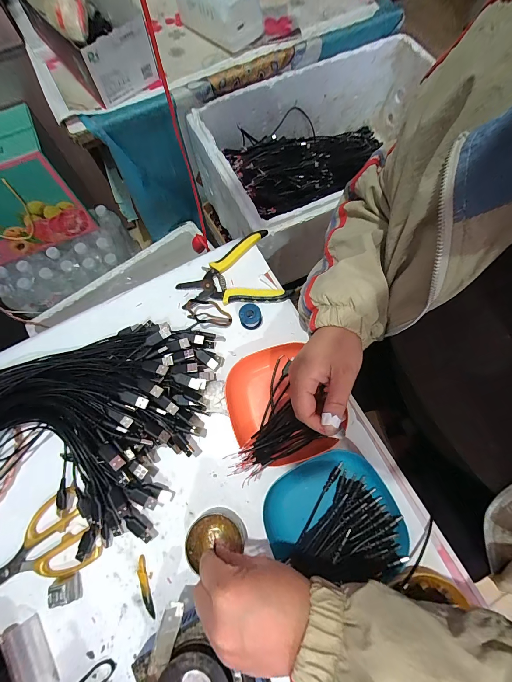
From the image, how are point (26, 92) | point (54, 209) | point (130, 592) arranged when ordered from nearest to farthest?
point (130, 592)
point (26, 92)
point (54, 209)

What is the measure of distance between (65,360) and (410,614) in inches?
17.20

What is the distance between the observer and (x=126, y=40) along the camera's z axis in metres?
0.462

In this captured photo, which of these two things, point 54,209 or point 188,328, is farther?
point 54,209

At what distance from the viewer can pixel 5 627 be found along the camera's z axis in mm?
332

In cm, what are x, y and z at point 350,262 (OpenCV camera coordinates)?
(10.1, -8.5, 32.0)

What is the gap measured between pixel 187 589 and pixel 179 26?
95.5cm

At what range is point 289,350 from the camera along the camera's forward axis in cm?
39.2

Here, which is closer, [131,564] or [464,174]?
[464,174]

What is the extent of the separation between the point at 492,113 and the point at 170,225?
771 mm

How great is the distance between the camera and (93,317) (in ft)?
1.428

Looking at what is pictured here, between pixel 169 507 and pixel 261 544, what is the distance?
118 mm

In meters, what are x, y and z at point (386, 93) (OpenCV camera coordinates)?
(0.323, -0.613, 0.737)

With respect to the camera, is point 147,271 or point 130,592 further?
point 147,271

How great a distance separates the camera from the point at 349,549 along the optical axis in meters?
0.317

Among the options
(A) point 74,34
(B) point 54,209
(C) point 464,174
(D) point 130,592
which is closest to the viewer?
(C) point 464,174

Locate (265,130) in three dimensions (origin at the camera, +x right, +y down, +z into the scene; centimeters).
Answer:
(2.3, -48.8, 69.0)

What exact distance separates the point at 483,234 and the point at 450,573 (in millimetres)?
359

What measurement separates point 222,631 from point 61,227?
0.888m

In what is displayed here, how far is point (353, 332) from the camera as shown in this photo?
30.5cm

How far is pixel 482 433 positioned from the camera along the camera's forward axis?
24.0cm

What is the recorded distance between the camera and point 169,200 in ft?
2.488

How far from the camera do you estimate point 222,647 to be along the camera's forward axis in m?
0.219
